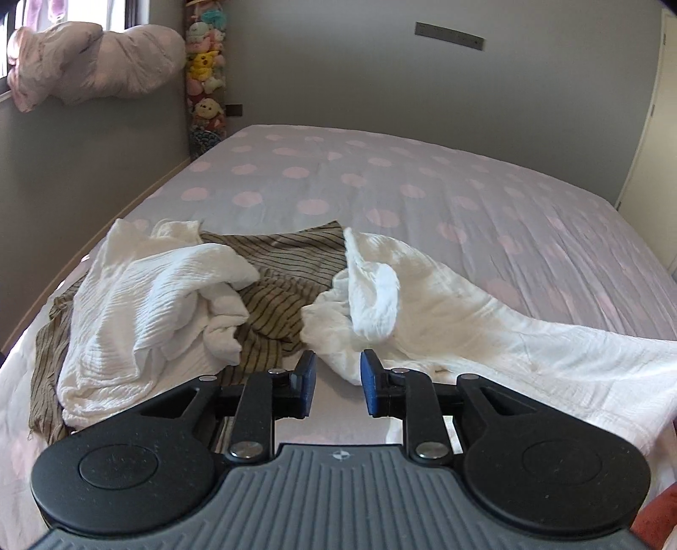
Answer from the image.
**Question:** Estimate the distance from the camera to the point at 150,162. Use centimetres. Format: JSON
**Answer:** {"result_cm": 153}

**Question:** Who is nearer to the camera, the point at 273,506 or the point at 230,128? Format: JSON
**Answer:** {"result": "point at 273,506"}

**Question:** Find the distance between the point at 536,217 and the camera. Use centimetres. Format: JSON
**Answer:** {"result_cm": 80}

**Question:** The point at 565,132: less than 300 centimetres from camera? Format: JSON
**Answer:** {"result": true}

